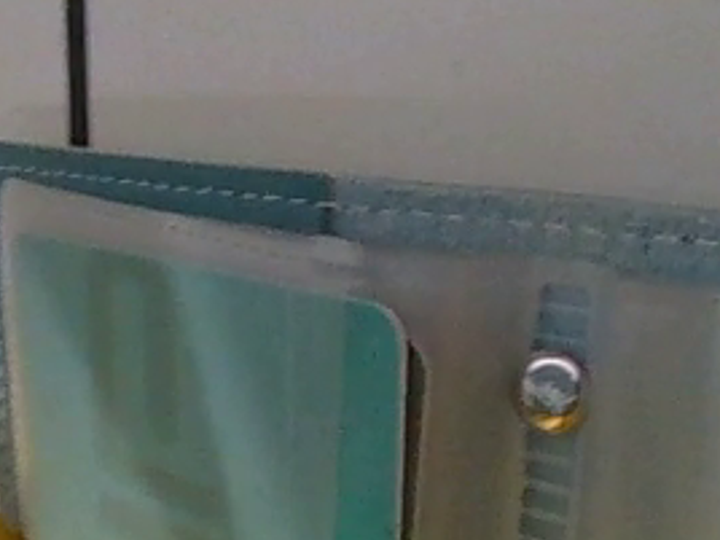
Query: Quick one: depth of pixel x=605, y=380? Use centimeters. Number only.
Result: 8.8
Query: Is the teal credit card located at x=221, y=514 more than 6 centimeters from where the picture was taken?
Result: Yes
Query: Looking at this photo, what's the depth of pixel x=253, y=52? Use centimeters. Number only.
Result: 11.1
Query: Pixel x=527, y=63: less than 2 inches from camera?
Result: No
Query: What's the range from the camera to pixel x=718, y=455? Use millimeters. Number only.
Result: 84
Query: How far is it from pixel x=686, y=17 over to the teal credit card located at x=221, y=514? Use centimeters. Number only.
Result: 6.2
